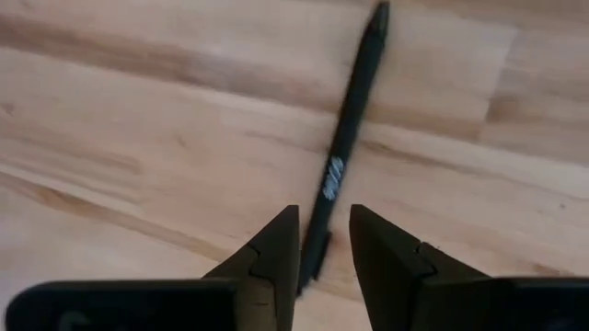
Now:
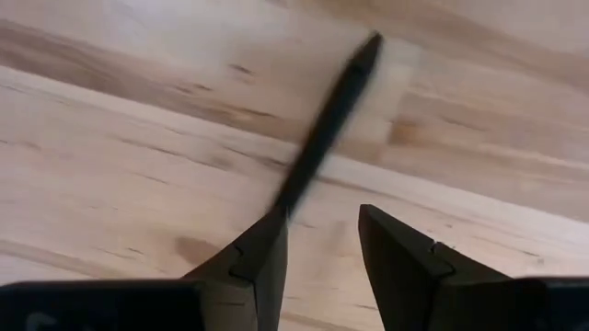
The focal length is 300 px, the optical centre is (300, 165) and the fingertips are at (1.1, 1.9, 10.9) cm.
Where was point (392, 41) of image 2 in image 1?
[487, 25]
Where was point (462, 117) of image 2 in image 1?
[569, 89]
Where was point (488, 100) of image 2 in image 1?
out of view
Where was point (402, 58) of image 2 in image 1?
[498, 39]
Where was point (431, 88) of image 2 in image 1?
[530, 65]
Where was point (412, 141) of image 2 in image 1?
[514, 117]
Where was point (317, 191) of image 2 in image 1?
[401, 170]
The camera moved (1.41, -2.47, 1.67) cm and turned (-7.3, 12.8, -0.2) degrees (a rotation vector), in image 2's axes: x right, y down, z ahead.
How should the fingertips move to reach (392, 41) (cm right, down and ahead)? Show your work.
Match in image 1: (487, 25)
Lens distortion: small
With the camera's turn undone = (487, 25) rotated by (7.3, -12.8, 0.2) degrees = (413, -6)
Parallax in y = -6 - 41 = -47 px
Pixels from centre = -6 - 165 = -171 px
Depth = (focal length * move down - pixels from centre * move ahead) / parallax = (300 * (-2.47) - (-171) * 1.67) / (-47) = (-741 - (-285.57)) / (-47) = -455.43 / (-47) = 9.7 cm
Right of the camera = (x - centre x) * depth / focal length = (392 - 300) * 9.7 / 300 = 3.0 cm
Down from the camera = (y - centre y) * depth / focal length = (41 - 165) * 9.7 / 300 = -4.0 cm
From the fingertips = (right, down, depth) - fingertips = (3.0, -4.0, 9.7) - (1.1, 1.9, 10.9) = (1.9, -5.9, -1.2) cm
Between the fingers? no
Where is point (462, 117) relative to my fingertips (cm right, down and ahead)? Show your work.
Match in image 1: (569, 89)
Lens distortion: small
With the camera's turn undone = (569, 89) rotated by (7.3, -12.8, 0.2) degrees = (474, 63)
Parallax in y = 63 - 117 = -54 px
Pixels from centre = 63 - 165 = -102 px
Depth = (focal length * move down - pixels from centre * move ahead) / parallax = (300 * (-2.47) - (-102) * 1.67) / (-54) = (-741 - (-170.34)) / (-54) = -570.66 / (-54) = 10.6 cm
Right of the camera = (x - centre x) * depth / focal length = (462 - 300) * 10.6 / 300 = 5.7 cm
Down from the camera = (y - centre y) * depth / focal length = (117 - 165) * 10.6 / 300 = -1.7 cm
From the fingertips = (right, down, depth) - fingertips = (5.7, -1.7, 10.6) - (1.1, 1.9, 10.9) = (4.6, -3.6, -0.3) cm
Between the fingers? no
